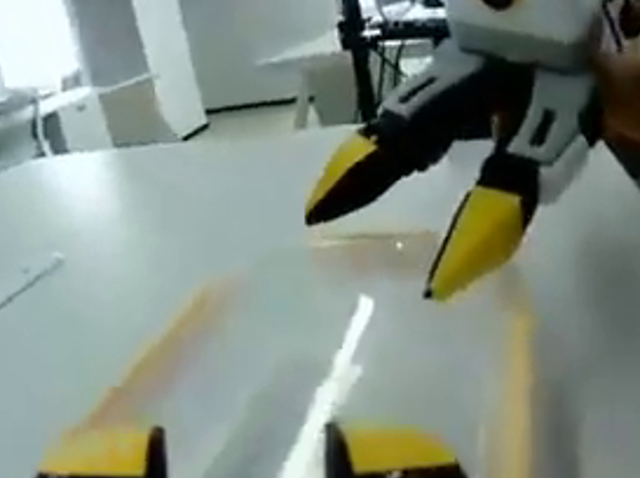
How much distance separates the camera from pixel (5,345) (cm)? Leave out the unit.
32.6

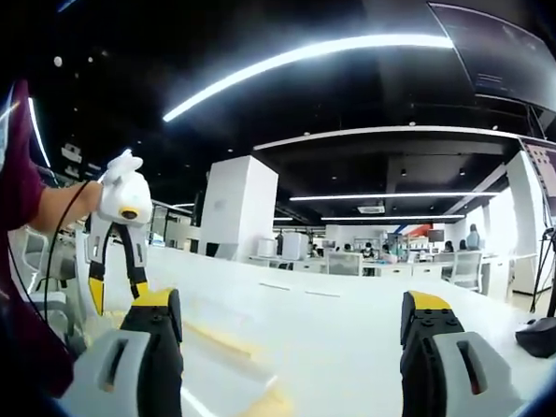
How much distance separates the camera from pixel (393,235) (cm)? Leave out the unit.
490.4

